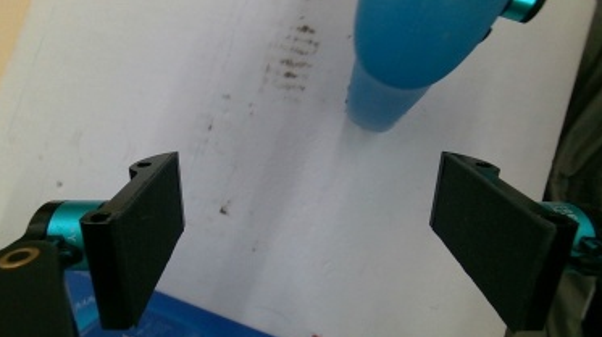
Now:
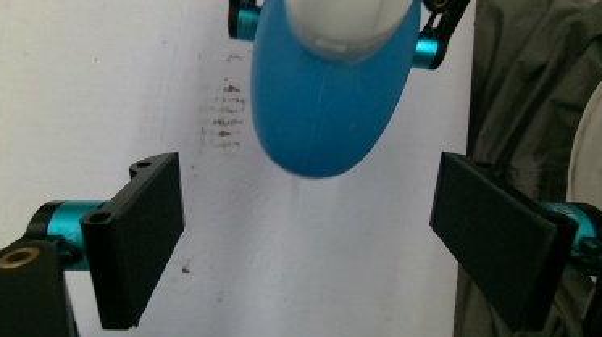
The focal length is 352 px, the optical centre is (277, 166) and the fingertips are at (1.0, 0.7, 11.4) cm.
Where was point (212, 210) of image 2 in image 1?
[262, 153]
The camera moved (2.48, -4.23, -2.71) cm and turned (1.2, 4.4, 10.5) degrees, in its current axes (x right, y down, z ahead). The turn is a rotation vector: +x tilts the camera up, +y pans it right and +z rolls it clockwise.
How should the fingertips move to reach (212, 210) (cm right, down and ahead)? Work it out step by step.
Same point in image 1: (262, 153)
Lens distortion: small
With the camera's turn undone = (262, 153) rotated by (-1.2, -4.4, -10.5) degrees = (233, 166)
Shift in y = 166 − 210 = -44 px
Pixels from centre = 166 − 166 = 0 px
Depth = (focal length × move down − pixels from centre × move ahead) ÷ shift = (352 × (-4.23) − 0 × (-2.71)) ÷ (-44) = (-1488.96 − 0) ÷ (-44) = -1488.96 ÷ (-44) = 33.8 cm
Right of the camera = (x − centre x) × depth ÷ focal length = (212 − 277) × 33.8 ÷ 352 = -6.2 cm
Down from the camera = (y − centre y) × depth ÷ focal length = (210 − 166) × 33.8 ÷ 352 = 4.2 cm
From the fingertips = (right, down, depth) − fingertips = (-6.2, 4.2, 33.8) − (1.0, 0.7, 11.4) = (-7.2, 3.5, 22.4) cm
Would closing now pinch that exact spot? no
